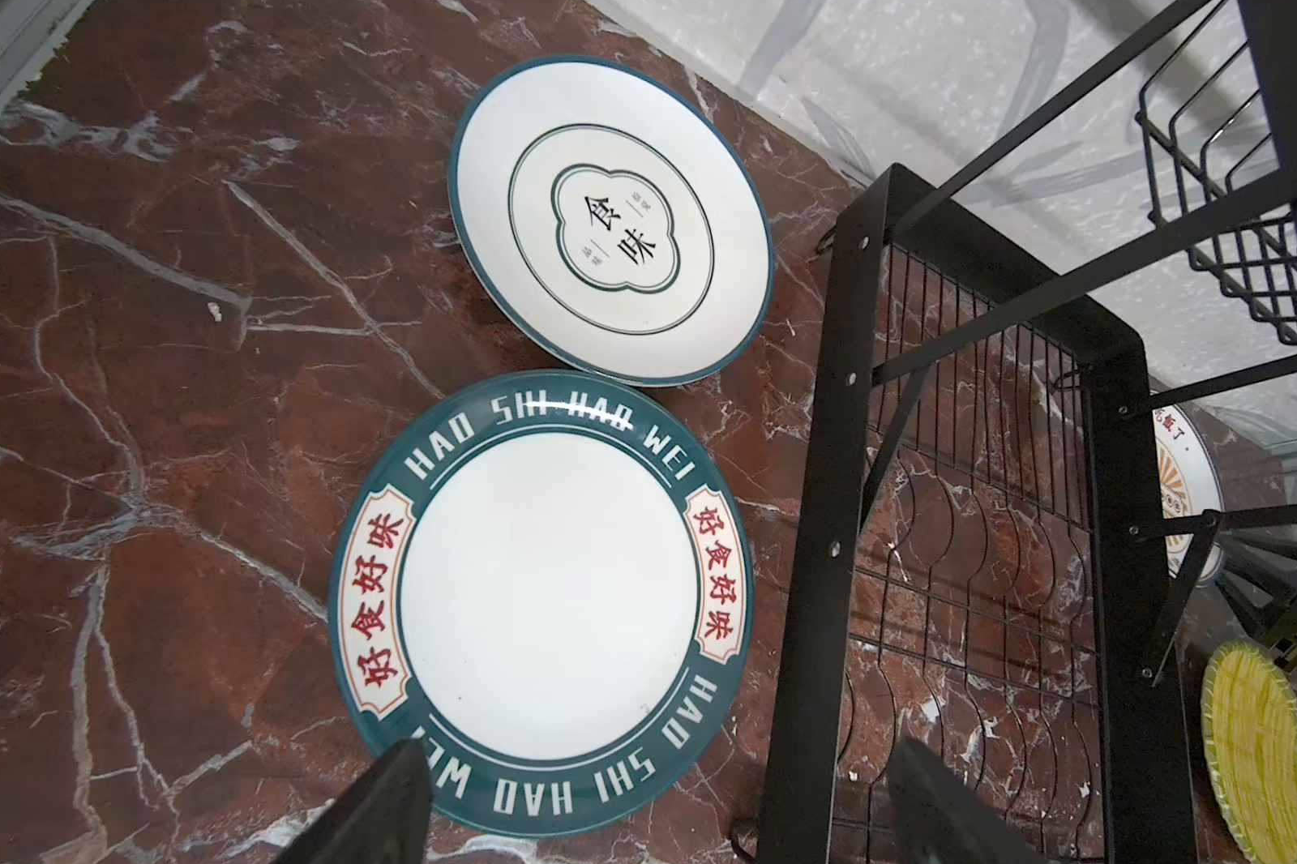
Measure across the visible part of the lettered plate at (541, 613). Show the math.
Actual size ≈ 19.7 cm
Opposite edges: (385, 454), (702, 750)
Size in the image = sqrt((702 - 385)^2 + (750 - 454)^2) = 434 px
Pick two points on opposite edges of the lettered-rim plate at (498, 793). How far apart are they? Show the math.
Actual size ≈ 19.7 cm
Opposite edges: (383, 457), (704, 749)
Size in the image = sqrt((704 - 383)^2 + (749 - 457)^2) = 434 px
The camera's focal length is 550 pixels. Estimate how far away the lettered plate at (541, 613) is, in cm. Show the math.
Depth = focal length * actual size / size in the image = 550 * 19.7 / 434 = 25.0 cm
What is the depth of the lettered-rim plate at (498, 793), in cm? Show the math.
Depth = focal length * actual size / size in the image = 550 * 19.7 / 434 = 25.0 cm
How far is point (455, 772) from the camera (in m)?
0.227
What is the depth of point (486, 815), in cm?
22.4
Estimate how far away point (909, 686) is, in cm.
35.7
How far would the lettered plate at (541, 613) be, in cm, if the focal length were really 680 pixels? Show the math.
Depth = focal length * actual size / size in the image = 680 * 19.7 / 434 = 30.9 cm
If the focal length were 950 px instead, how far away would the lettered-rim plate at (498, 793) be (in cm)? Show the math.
Depth = focal length * actual size / size in the image = 950 * 19.7 / 434 = 43.1 cm
